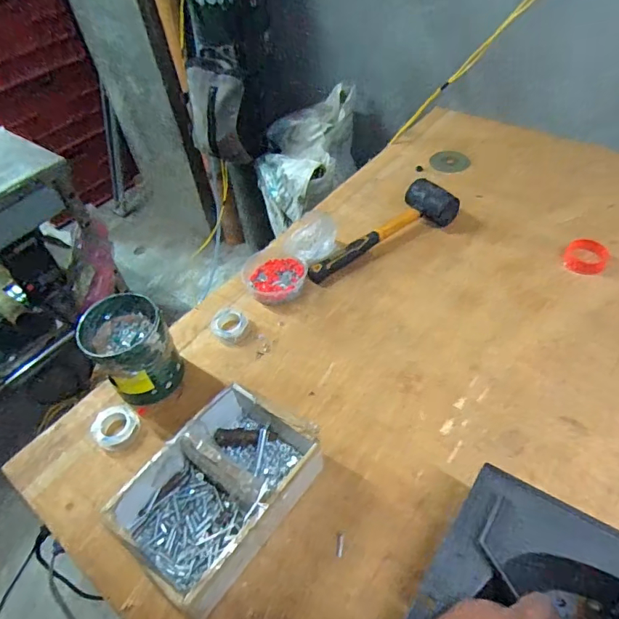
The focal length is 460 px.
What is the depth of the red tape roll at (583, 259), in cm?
80.5
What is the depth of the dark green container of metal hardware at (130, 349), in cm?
68.3
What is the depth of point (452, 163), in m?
1.064
